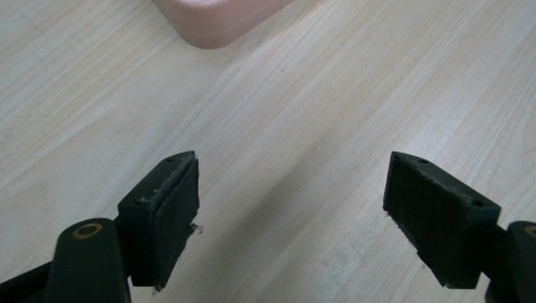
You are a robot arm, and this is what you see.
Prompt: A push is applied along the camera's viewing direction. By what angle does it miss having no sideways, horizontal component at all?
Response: 11°

